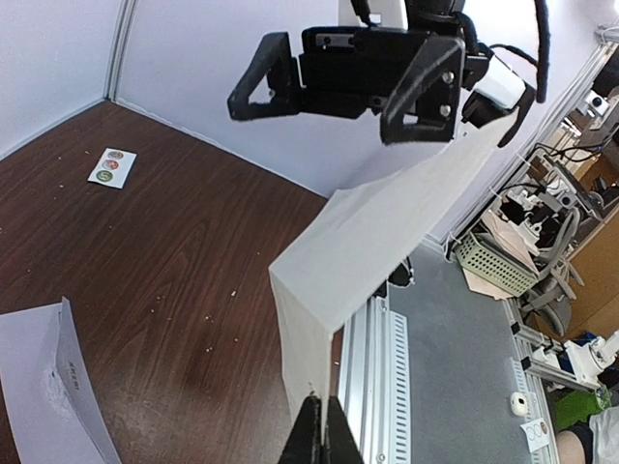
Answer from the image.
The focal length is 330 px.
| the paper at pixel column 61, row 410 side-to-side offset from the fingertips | 27.7 cm to the left. |
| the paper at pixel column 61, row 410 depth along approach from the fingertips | 8.0 cm. |
